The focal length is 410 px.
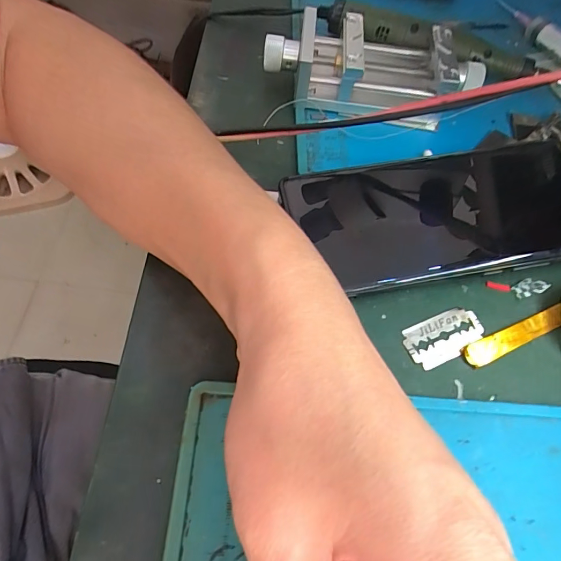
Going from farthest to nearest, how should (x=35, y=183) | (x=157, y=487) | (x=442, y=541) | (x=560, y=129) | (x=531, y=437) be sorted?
(x=35, y=183) > (x=560, y=129) > (x=531, y=437) > (x=157, y=487) > (x=442, y=541)

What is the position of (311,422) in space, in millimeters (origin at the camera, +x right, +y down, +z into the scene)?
(8, 37, 105)

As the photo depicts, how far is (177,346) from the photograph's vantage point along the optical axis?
7.45 inches

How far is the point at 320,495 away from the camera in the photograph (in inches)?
3.83

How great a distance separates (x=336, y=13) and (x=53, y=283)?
999 millimetres

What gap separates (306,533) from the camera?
97 millimetres

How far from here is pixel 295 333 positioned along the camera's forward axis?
12.1 centimetres

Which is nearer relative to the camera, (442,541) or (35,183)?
(442,541)

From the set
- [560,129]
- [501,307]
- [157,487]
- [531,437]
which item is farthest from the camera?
[560,129]

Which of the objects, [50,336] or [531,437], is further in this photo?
[50,336]

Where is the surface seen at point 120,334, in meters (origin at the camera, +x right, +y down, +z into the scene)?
(-0.402, 0.137, 1.023)

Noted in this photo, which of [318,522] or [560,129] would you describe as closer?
[318,522]

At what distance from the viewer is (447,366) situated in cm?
19.8

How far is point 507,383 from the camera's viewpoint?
19.5cm

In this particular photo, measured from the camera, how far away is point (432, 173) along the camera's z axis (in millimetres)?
410

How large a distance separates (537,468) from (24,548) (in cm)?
36.3

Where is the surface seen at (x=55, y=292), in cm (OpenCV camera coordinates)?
(-57.2, 3.1, 104.1)

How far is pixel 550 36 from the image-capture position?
31.3 cm

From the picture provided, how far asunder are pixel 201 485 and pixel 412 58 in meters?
0.28

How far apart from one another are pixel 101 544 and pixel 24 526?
239 mm

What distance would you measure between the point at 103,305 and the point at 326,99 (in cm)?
93.6

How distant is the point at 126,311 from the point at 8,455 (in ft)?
2.44

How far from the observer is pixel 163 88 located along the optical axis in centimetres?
20.0
